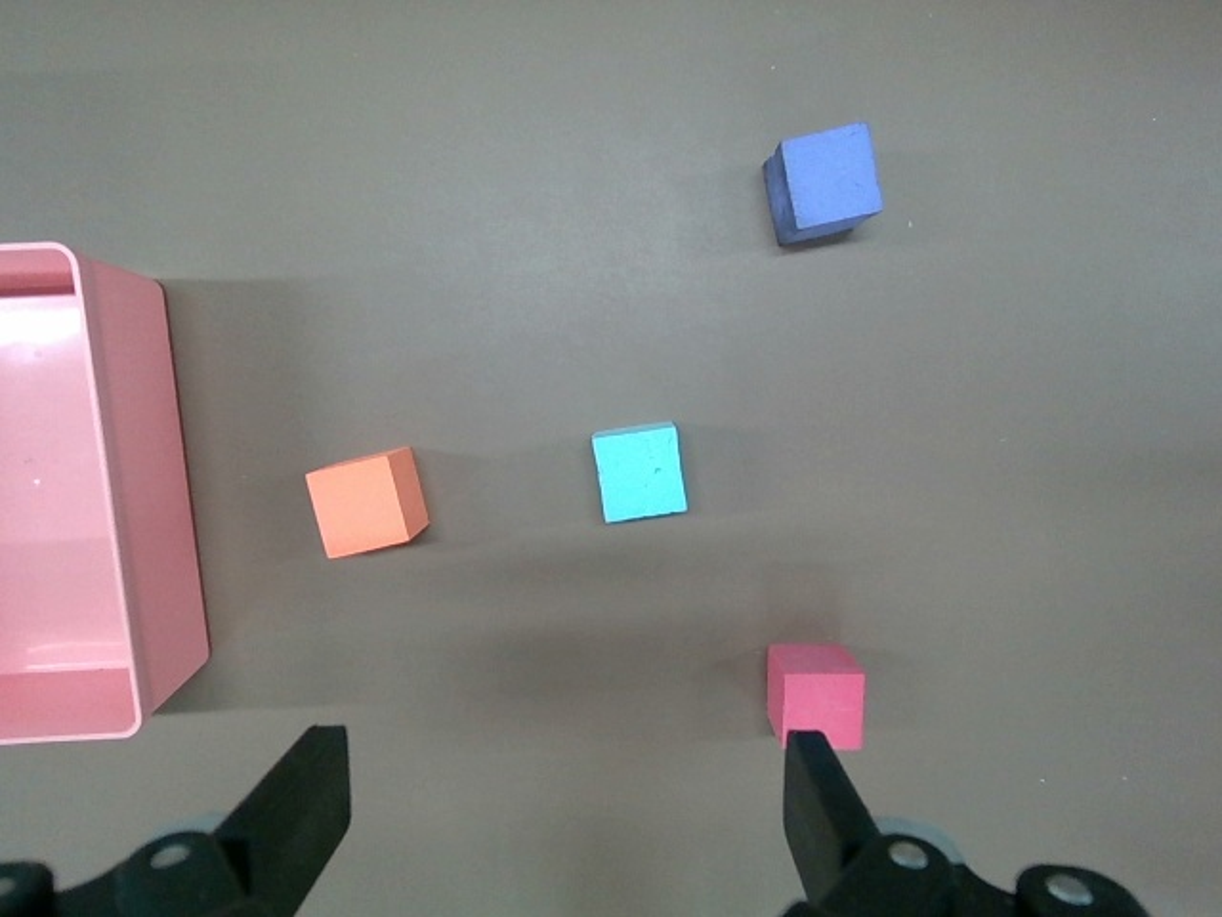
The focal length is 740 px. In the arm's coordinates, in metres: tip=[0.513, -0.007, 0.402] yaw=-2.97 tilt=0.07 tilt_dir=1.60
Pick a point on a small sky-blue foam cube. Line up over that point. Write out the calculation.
Small sky-blue foam cube: at (638, 463)
Where the gripper would land: (606, 480)
Offset right in the image ≈ 0.022 m
Offset up in the image ≈ 0.012 m
Image right, in the arm's axes = (cos(yaw), sin(yaw)) = (cos(-2.97), sin(-2.97)) = (-0.985, -0.171)
Image up, in the arm's axes = (-sin(yaw), cos(yaw)) = (0.171, -0.985)
Move = offset right × image right + offset up × image up = 0.022 × (-0.985, -0.171) + 0.012 × (0.171, -0.985) = (-0.020, -0.016) m
Goal = tip + move = (0.513, -0.007) + (-0.020, -0.016) = (0.493, -0.023) m
Length of the move = √((-0.020)² + (-0.016)²) = 0.026 m
Lined up already (within 0.02 m)? 0.026 ≥ 0.02, so no
